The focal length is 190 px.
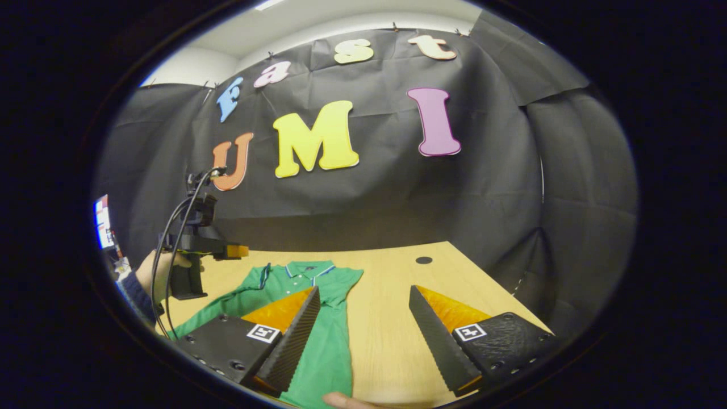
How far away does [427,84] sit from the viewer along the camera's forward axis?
20.74 inches

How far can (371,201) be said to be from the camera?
630mm

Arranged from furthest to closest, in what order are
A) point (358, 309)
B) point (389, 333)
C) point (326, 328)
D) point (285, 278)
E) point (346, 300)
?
point (285, 278) > point (346, 300) > point (358, 309) > point (326, 328) > point (389, 333)

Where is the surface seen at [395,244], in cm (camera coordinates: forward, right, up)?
(68.1, 11.7, -15.3)

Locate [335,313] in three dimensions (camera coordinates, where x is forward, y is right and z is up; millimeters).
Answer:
(328, -62, -253)

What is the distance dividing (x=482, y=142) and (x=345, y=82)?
0.63 metres

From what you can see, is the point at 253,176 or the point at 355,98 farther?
the point at 253,176

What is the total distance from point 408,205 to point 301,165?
0.43 meters

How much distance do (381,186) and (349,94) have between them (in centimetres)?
46.0

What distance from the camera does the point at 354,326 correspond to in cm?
28.8

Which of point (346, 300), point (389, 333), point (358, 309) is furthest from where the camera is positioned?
point (346, 300)

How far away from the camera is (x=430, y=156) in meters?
0.56

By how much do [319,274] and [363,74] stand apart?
2.974ft

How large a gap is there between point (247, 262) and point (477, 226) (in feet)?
2.99

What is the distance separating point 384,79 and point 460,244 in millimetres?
826

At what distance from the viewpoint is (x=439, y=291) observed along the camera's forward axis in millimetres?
365

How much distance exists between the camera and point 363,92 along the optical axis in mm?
593

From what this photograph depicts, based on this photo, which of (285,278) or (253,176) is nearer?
(285,278)

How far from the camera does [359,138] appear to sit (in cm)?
60.7

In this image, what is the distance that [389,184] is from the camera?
607mm

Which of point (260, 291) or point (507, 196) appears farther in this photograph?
point (507, 196)

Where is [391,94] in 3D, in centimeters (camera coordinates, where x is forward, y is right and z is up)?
(57.1, 10.4, 51.0)

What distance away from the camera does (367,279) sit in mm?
473
